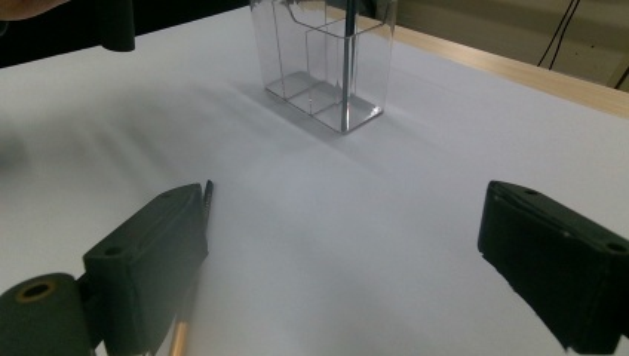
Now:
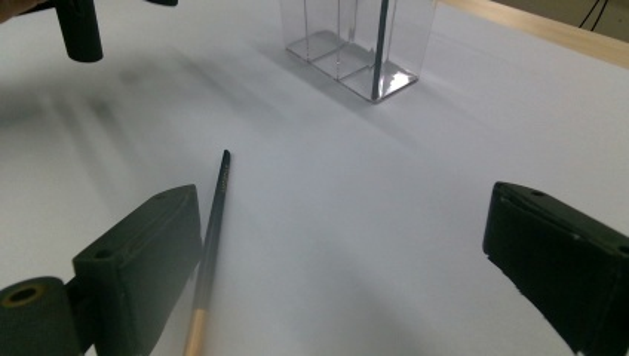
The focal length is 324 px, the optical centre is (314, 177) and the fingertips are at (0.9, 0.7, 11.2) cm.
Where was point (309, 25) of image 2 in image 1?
[283, 67]
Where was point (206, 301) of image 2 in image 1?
[190, 315]
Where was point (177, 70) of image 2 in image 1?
[168, 108]
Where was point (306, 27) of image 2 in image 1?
[281, 68]
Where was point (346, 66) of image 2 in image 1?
[318, 102]
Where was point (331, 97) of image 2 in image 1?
[305, 130]
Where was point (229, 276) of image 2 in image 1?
[211, 291]
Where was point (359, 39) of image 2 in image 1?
[331, 78]
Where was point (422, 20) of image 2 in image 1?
[382, 58]
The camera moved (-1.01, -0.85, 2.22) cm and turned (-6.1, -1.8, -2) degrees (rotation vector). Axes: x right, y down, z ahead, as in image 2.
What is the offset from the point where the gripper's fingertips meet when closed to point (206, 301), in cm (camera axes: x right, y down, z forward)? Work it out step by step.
Match in image 1: (190, 315)
Lens distortion: small
Without the rotation = (190, 315) rotated by (6.1, 1.8, 2) degrees = (202, 271)
Shift in y = 271 - 301 = -30 px
Pixels from centre = 271 - 177 = 94 px
Depth = (focal length * move down - pixels from centre * move ahead) / shift = (324 * (-0.85) - 94 * 2.22) / (-30) = (-275.4 - 208.68) / (-30) = -484.08 / (-30) = 16.1 cm
Right of the camera = (x - centre x) * depth / focal length = (206 - 314) * 16.1 / 324 = -5.4 cm
Down from the camera = (y - centre y) * depth / focal length = (301 - 177) * 16.1 / 324 = 6.2 cm
Offset = (right, down, depth) - fingertips = (-5.4, 6.2, 16.1) - (0.9, 0.7, 11.2) = (-6.3, 5.5, 4.9) cm
If I closed now, would that point be between the fingertips? no
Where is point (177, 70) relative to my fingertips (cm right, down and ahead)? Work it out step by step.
Match in image 1: (168, 108)
Lens distortion: small
Without the rotation = (168, 108) rotated by (6.1, 1.8, 2) degrees = (179, 67)
Shift in y = 67 - 70 = -3 px, too small to triangulate
Estimated depth ≈ 30.3 cm
Right of the camera = (x - centre x) * depth / focal length = (177 - 314) * 30.3 / 324 = -12.8 cm
Down from the camera = (y - centre y) * depth / focal length = (70 - 177) * 30.3 / 324 = -10.0 cm
Offset = (right, down, depth) - fingertips = (-12.8, -10.0, 30.3) - (0.9, 0.7, 11.2) = (-13.7, -10.7, 19.1) cm
If I closed now, would that point be between the fingertips? no
